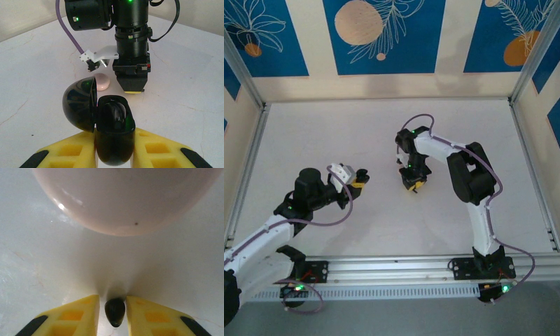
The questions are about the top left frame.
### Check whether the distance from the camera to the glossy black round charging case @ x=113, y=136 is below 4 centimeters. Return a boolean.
False

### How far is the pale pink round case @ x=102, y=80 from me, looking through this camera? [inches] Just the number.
12.6

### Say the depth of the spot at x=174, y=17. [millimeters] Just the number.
654

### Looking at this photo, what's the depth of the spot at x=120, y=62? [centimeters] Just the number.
24.4

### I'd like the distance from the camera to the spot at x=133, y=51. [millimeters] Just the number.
238

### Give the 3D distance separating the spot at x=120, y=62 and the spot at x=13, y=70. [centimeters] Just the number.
30.0

